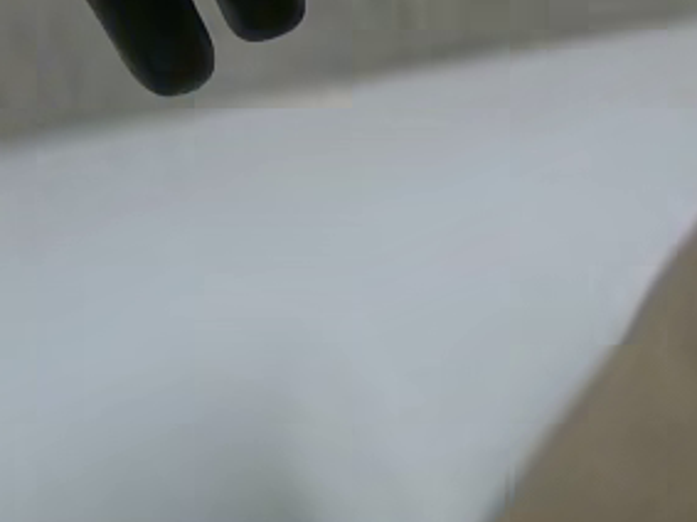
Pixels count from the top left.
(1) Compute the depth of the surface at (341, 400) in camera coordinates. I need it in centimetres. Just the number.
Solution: 44.2
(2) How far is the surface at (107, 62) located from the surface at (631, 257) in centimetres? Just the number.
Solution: 35.0
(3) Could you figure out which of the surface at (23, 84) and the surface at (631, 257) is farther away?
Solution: surface at (23, 84)
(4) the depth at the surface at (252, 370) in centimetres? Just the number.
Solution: 45.9
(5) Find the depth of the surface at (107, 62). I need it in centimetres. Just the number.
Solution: 63.6
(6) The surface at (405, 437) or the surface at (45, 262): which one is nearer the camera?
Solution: surface at (405, 437)
